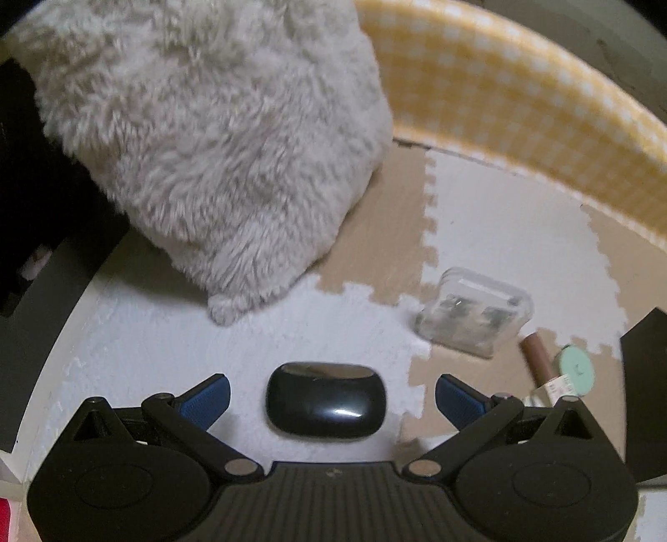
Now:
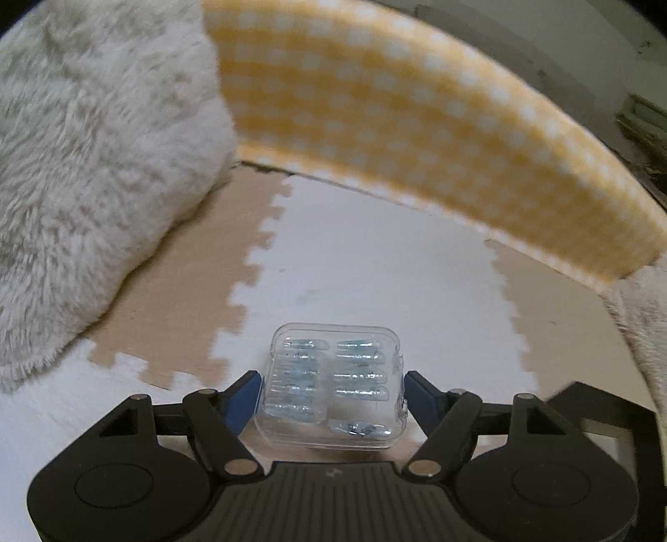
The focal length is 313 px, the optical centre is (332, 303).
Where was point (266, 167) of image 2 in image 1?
[406, 142]
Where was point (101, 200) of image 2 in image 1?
[340, 160]
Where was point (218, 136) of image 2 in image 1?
[388, 117]
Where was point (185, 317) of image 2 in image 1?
[393, 254]
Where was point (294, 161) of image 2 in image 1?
[430, 137]
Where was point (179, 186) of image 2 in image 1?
[378, 155]
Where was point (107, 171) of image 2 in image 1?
[342, 138]
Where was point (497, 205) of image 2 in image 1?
[588, 176]
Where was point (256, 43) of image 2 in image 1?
[399, 40]
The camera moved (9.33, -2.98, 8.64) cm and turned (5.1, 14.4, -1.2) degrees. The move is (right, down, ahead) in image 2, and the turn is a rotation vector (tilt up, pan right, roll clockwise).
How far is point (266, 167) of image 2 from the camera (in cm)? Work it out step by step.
In image 1: (406, 142)
Lens distortion: too large to triangulate
Depth by eye: about 37.1 cm
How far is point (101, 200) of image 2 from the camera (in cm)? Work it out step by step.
In image 1: (340, 160)
Lens distortion: too large to triangulate
Depth by eye: about 14.6 cm
